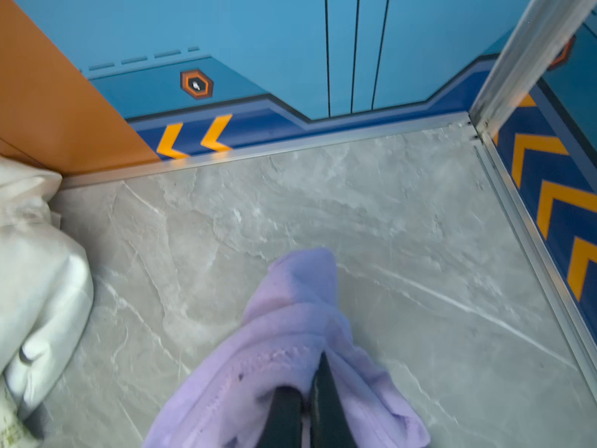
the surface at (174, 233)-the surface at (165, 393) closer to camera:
The surface at (165, 393)
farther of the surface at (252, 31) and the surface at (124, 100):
The surface at (124, 100)
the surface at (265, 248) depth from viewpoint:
36.5 centimeters
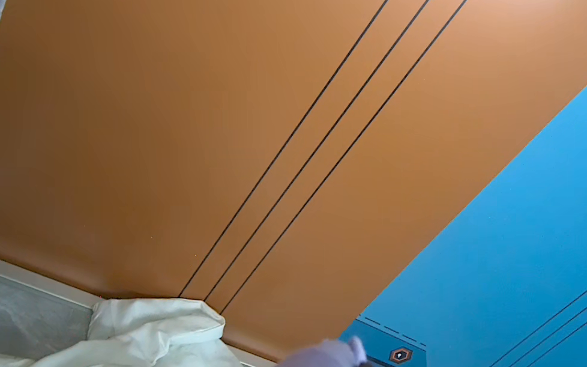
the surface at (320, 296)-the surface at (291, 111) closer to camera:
The surface at (291, 111)
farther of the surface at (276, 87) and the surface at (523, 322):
The surface at (523, 322)
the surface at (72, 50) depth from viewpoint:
47.0 centimeters
